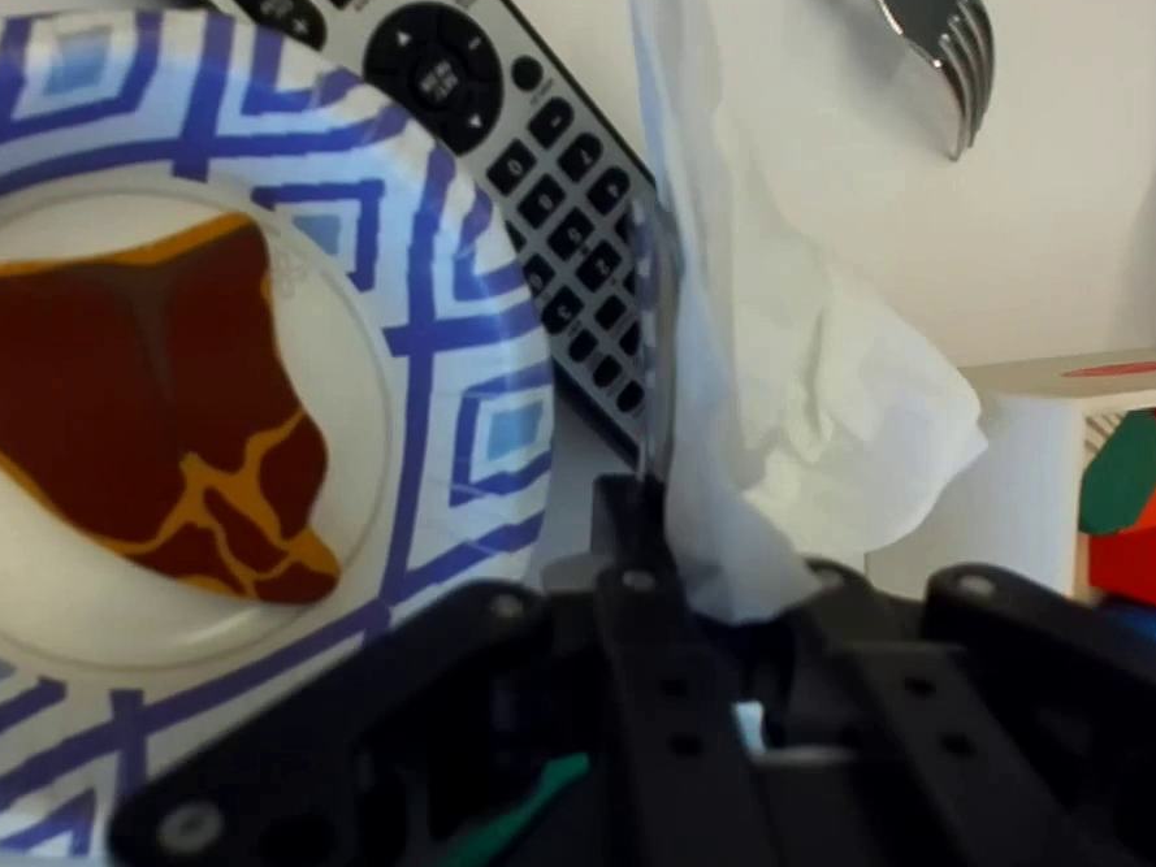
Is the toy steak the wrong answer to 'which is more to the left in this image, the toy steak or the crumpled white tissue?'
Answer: no
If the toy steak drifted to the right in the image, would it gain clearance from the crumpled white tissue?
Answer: no
